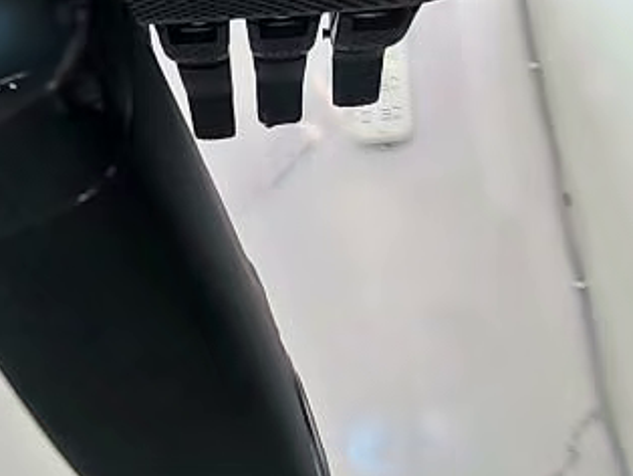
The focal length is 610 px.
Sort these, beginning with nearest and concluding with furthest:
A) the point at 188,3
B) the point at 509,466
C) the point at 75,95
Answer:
1. the point at 75,95
2. the point at 188,3
3. the point at 509,466

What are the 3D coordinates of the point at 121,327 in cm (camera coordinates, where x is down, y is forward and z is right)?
(1.0, 6.3, -2.1)

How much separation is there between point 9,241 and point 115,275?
0.037 ft

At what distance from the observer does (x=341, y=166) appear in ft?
2.38

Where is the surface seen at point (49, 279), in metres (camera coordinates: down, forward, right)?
(0.004, 0.058, -0.027)

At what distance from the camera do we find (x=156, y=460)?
74 millimetres

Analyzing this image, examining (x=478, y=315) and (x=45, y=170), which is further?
(x=478, y=315)

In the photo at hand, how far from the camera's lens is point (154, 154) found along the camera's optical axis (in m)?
0.06

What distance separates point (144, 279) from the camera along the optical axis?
61 mm

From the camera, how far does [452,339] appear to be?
0.68m

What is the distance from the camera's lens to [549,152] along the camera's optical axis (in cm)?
67.6

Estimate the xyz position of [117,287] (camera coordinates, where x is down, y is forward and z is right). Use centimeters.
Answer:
(0.5, 6.1, -2.0)

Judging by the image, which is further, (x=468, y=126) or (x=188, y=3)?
(x=468, y=126)

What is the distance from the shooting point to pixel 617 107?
18.86 inches

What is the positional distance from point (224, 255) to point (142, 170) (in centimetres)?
1.6

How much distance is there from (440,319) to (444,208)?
0.12 metres

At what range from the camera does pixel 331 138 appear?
2.397 feet

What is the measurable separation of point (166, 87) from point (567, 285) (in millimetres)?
651

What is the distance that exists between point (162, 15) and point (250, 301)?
0.04m

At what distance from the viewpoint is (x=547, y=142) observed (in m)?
0.68

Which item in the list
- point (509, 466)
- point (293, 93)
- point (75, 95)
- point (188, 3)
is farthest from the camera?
point (509, 466)

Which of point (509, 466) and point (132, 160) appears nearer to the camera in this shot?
point (132, 160)

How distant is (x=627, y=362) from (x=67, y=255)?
2.144ft
